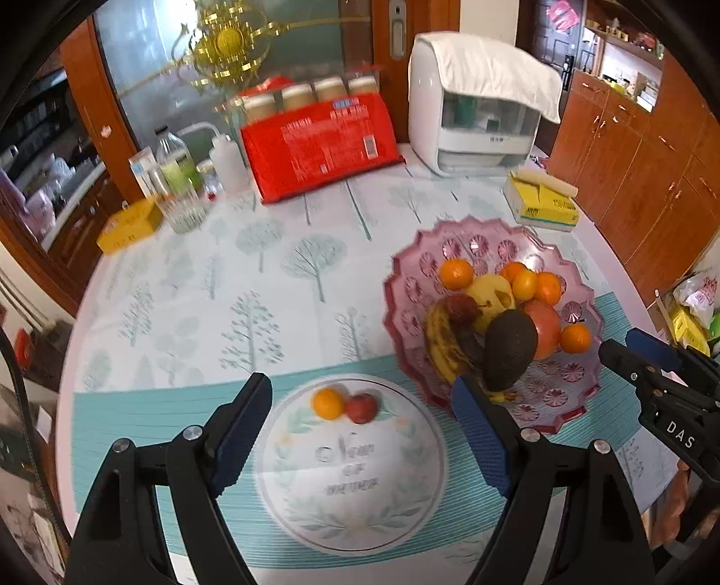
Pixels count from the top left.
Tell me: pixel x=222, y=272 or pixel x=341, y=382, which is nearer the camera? Pixel x=341, y=382
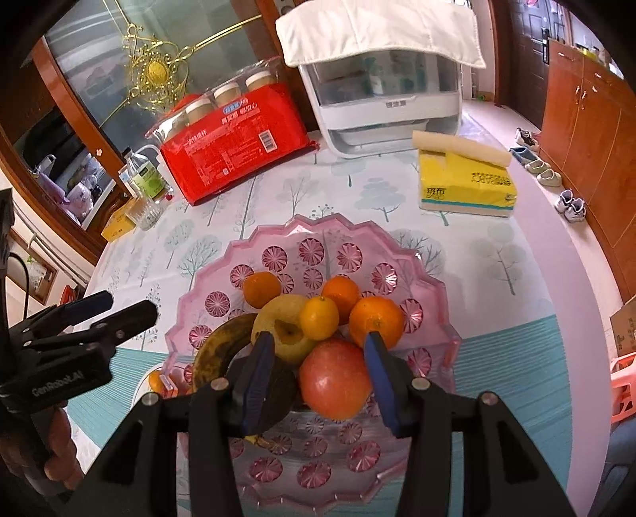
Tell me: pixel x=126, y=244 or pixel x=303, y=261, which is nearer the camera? Pixel x=303, y=261
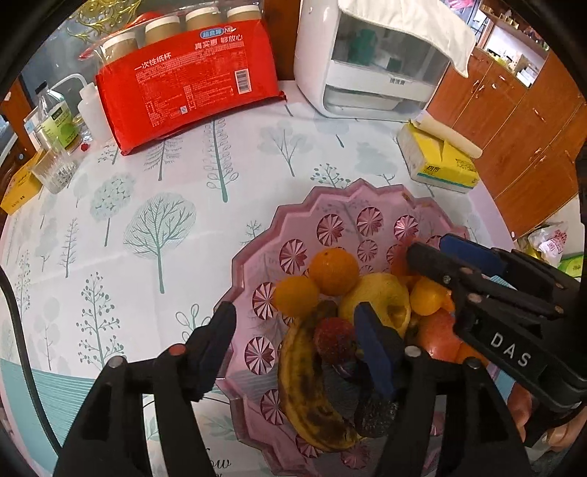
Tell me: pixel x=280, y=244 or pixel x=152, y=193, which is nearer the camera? Pixel x=280, y=244
